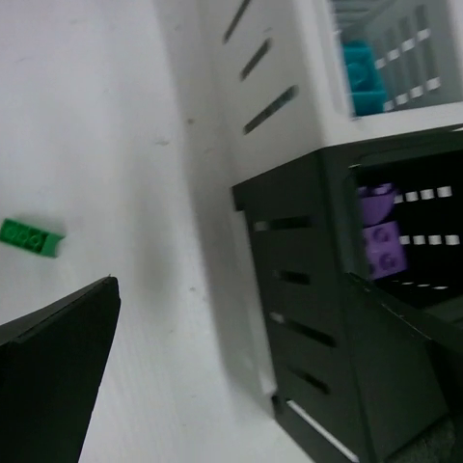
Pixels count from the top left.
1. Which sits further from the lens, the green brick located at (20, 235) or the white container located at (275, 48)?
The green brick.
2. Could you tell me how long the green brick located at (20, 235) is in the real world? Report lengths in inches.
Around 1.4 inches.
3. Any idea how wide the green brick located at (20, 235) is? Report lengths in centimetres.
Around 1.5 centimetres.
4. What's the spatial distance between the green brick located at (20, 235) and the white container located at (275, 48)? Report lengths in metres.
Around 0.187 metres.
